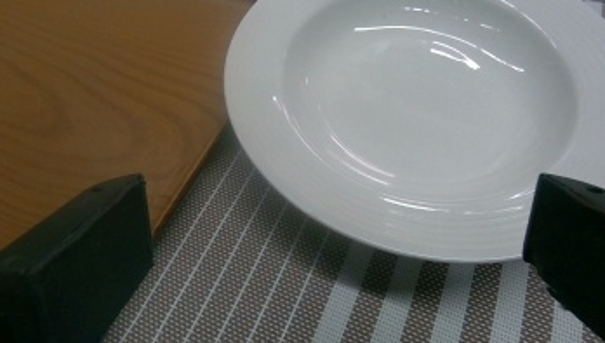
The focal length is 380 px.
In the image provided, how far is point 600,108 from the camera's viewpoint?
0.608ft

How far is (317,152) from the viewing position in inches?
7.20

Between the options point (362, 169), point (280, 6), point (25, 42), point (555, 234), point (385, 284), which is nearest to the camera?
point (555, 234)

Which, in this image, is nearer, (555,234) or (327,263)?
(555,234)

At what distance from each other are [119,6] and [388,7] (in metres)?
0.196

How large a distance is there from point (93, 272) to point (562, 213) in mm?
93

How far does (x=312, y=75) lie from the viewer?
0.222 metres

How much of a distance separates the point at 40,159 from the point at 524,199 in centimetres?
25.3

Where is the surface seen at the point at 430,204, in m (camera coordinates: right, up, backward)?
(0.056, -0.014, -0.166)

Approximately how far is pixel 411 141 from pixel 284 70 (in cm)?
7.9

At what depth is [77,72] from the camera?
24.5 centimetres

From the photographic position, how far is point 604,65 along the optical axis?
0.196 m

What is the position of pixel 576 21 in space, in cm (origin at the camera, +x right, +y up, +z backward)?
(15.4, 8.4, -20.9)

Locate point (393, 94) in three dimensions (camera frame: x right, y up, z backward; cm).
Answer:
(5.3, 4.5, -22.0)

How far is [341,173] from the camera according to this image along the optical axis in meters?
0.192

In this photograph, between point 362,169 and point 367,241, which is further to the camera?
point 362,169

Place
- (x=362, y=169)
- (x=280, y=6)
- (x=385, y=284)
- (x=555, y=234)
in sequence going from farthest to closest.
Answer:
(x=280, y=6)
(x=362, y=169)
(x=385, y=284)
(x=555, y=234)

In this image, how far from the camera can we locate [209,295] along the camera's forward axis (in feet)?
0.576

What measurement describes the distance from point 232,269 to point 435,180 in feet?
0.362

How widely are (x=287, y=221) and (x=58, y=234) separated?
134 mm

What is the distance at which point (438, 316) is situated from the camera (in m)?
0.168

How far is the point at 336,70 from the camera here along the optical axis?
0.228 m

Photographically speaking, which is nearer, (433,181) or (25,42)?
(433,181)
